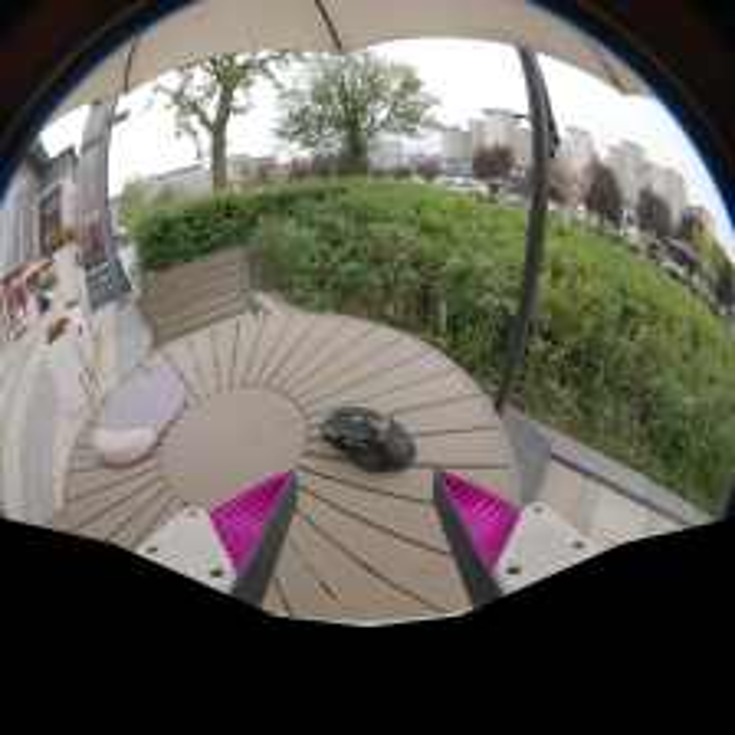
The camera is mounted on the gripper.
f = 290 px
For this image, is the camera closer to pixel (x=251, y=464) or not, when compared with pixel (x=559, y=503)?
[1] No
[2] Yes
[2]
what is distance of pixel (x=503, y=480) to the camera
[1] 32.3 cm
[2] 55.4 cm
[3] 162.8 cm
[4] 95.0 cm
[1]
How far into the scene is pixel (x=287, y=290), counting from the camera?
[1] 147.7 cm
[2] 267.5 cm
[2]
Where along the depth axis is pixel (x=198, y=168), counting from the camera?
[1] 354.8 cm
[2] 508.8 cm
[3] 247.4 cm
[1]
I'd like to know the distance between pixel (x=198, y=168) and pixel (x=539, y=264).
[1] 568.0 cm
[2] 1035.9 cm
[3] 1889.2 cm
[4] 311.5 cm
[1]
